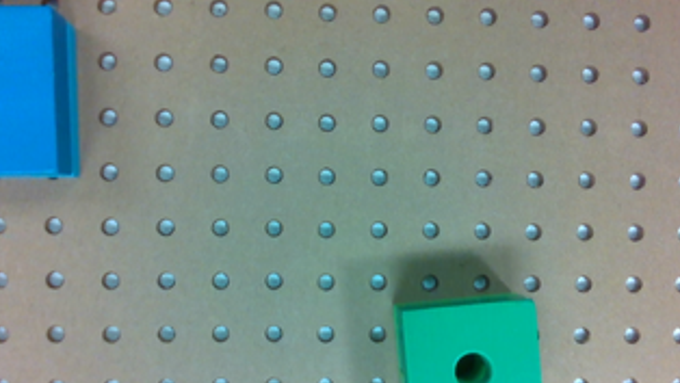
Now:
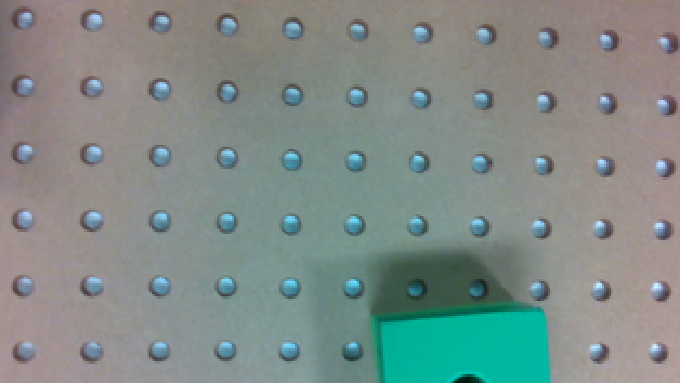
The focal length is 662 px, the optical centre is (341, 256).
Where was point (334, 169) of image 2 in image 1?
[362, 184]
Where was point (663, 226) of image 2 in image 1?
[636, 229]
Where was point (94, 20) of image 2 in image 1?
[164, 62]
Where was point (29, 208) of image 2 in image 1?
[114, 217]
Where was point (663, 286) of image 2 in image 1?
[636, 280]
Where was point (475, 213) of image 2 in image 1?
[478, 219]
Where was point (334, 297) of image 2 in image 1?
[362, 289]
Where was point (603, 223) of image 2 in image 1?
[584, 228]
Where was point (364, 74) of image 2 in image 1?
[386, 105]
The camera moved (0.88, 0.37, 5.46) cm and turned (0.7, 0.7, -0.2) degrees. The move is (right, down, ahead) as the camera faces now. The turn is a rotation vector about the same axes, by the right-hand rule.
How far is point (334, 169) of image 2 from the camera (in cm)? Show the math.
Same point in image 1: (362, 184)
Lens distortion: small
Without the rotation = (362, 184) rotated by (-0.7, -0.7, 0.2) degrees = (354, 192)
Disparity in y = 192 - 169 = 23 px
Pixels from centre = 192 - 256 = -64 px
Depth = (focal length * move down - pixels from centre * move ahead) / disparity = (662 * 0.37 - (-64) * 5.46) / 23 = (244.94 - (-349.44)) / 23 = 594.38 / 23 = 25.8 cm
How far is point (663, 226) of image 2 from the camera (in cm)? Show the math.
Same point in image 1: (636, 229)
Lens distortion: small
Without the rotation = (636, 229) rotated by (-0.7, -0.7, 0.2) degrees = (626, 238)
Disparity in x = 626 - 663 = -37 px
Pixels from centre = 626 - 341 = 285 px
Depth = (focal length * move right - pixels from centre * move ahead) / disparity = (662 * 0.88 - 285 * 5.46) / (-37) = (582.56 - 1556.1) / (-37) = -973.54 / (-37) = 26.3 cm
